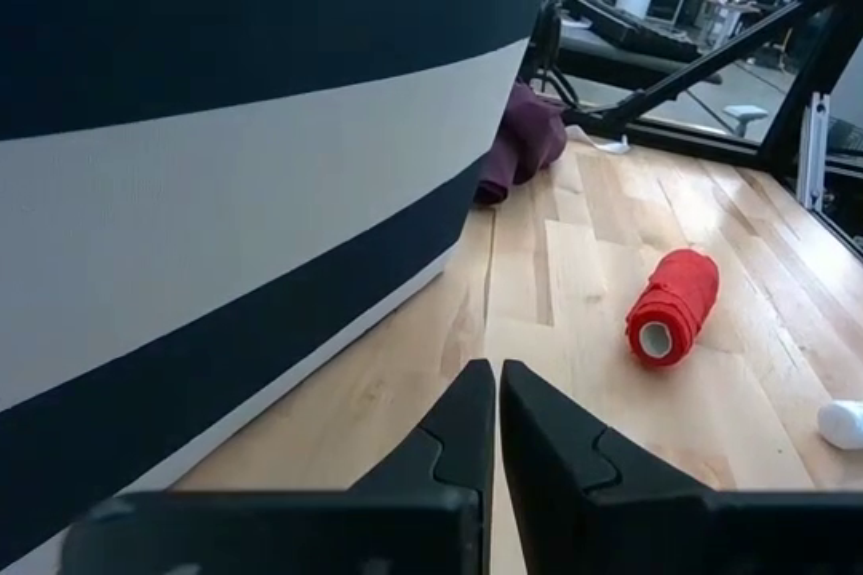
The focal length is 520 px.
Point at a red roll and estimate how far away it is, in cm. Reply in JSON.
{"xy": [675, 304], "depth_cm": 30.7}
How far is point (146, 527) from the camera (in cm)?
3.5
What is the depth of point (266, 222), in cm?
15.9
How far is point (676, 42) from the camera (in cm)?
95.8
